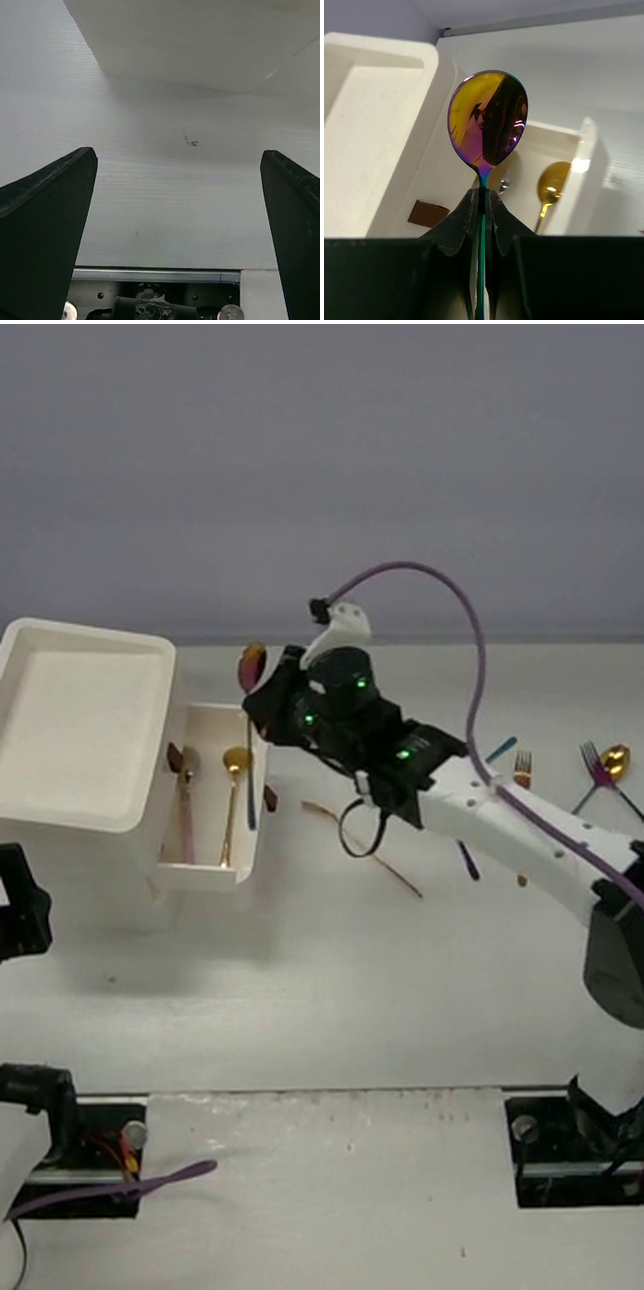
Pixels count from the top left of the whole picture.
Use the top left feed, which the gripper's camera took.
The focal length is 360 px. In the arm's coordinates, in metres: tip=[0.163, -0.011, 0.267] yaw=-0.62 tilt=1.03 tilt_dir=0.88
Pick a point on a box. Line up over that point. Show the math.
Box: at (204, 7)
Where the gripper would land: (159, 162)
Offset right in the picture ≈ 0.019 m
Offset up in the picture ≈ 0.089 m
Picture right, in the arm's axes = (cos(yaw), sin(yaw)) = (cos(-0.62), sin(-0.62)) = (0.814, -0.581)
Picture up, in the arm's axes = (-sin(yaw), cos(yaw)) = (0.581, 0.814)
Move = offset right × picture right + offset up × picture up = 0.019 × (0.814, -0.581) + 0.089 × (0.581, 0.814) = (0.067, 0.061) m
Target = tip + move = (0.163, -0.011) + (0.067, 0.061) = (0.230, 0.050) m
Distance to move = √(0.067² + 0.061²) = 0.091 m
Already lined up (within 0.02 m)? 0.091 ≥ 0.02, so no
